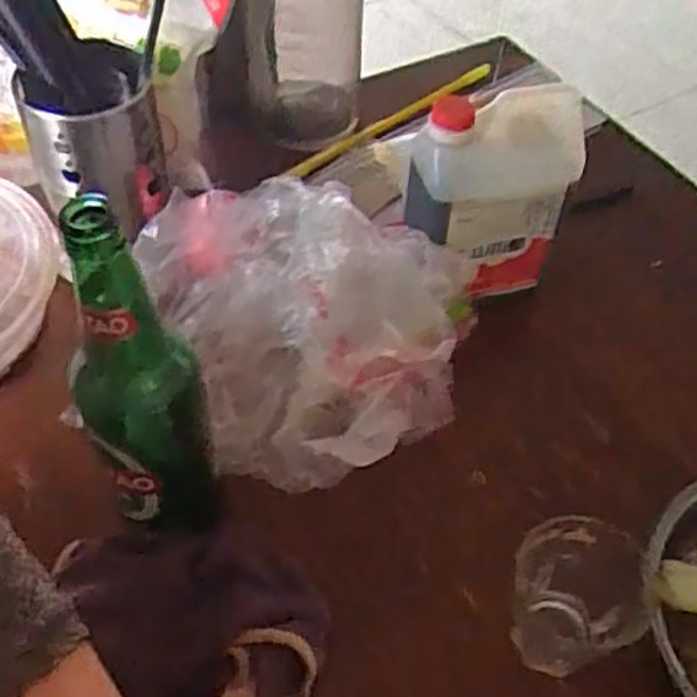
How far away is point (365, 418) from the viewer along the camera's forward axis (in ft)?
1.70

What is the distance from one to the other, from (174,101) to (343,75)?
209 mm

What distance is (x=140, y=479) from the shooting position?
47.0 centimetres

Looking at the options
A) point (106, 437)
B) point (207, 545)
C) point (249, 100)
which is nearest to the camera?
point (106, 437)

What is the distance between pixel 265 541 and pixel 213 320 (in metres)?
0.18

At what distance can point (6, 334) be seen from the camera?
591 millimetres

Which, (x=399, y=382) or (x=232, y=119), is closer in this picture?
(x=399, y=382)

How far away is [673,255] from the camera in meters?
0.74

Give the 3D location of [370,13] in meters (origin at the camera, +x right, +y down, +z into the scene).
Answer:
(0.065, -0.958, 2.402)

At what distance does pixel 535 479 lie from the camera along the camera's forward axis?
1.944ft

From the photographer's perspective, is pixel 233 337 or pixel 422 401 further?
pixel 233 337

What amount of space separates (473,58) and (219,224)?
0.45 metres

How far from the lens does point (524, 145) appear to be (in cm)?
58.1

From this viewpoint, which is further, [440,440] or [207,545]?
[440,440]

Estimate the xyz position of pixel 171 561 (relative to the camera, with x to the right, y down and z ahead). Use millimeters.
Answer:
(-107, 129, 501)

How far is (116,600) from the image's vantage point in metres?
0.48

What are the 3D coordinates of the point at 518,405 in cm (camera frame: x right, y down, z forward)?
(12.9, 4.4, 62.8)

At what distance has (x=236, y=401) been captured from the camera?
608 millimetres

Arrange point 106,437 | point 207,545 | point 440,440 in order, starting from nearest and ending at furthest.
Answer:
point 106,437 < point 207,545 < point 440,440

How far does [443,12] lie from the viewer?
2439 millimetres

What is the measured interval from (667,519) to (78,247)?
0.36 meters
